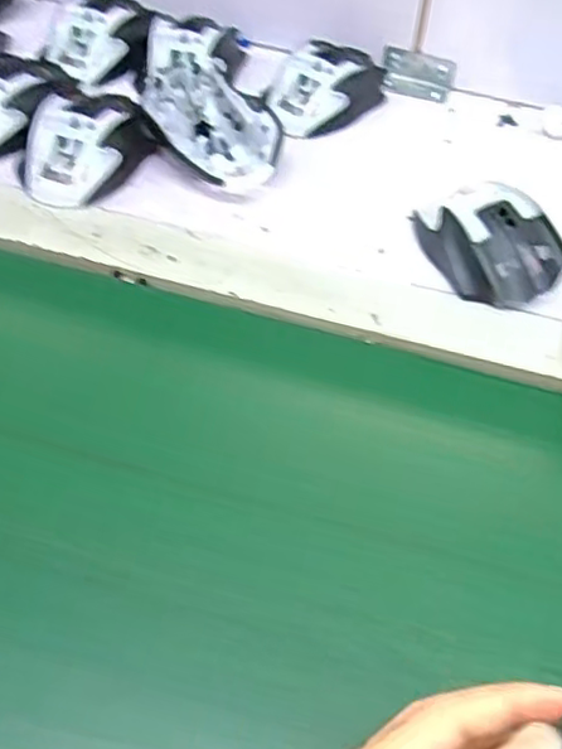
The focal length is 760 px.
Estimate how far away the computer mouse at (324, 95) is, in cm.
59.4
